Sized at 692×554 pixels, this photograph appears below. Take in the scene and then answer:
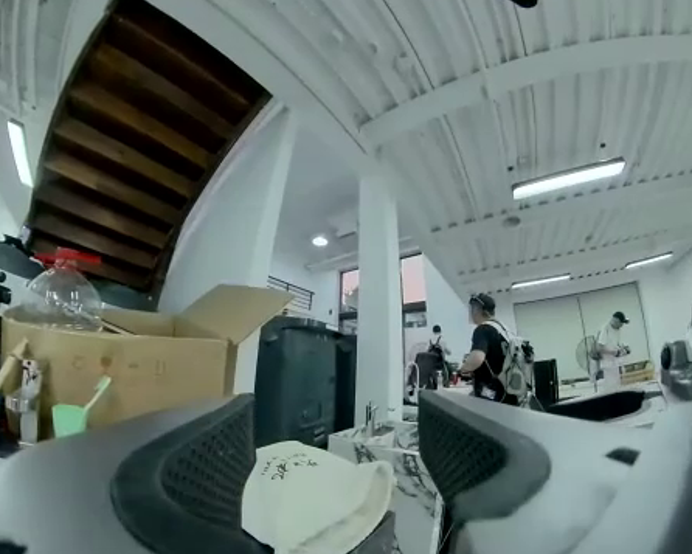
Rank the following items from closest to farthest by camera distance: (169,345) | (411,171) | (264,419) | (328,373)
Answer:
1. (169,345)
2. (264,419)
3. (328,373)
4. (411,171)

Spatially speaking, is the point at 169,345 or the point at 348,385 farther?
the point at 348,385

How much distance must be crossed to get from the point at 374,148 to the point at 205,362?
2012 mm

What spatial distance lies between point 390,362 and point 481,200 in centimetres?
237.8

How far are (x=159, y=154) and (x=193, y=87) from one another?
564 mm

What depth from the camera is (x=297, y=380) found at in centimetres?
110.4

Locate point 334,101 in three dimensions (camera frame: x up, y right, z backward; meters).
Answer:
(1.245, -0.079, -1.438)

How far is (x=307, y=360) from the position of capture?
1203 mm

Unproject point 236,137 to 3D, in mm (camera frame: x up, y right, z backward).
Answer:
(1069, -828, -1538)

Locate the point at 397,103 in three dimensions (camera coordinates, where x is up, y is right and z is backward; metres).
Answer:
(1.373, 0.412, -1.587)

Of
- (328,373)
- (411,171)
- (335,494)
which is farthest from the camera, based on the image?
(411,171)

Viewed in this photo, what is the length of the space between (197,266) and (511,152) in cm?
289.6

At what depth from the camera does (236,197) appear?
1.409 metres

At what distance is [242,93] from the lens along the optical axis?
52.74 inches

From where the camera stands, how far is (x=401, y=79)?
55.15 inches

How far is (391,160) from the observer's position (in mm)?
2170

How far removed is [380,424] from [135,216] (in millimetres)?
2431

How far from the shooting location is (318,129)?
1.567 m

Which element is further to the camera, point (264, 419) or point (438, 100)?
point (438, 100)

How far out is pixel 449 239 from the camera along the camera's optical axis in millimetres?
3288

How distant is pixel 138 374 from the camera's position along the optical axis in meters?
0.392

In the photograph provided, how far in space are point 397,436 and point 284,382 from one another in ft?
2.166

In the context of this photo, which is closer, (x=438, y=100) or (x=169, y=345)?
(x=169, y=345)
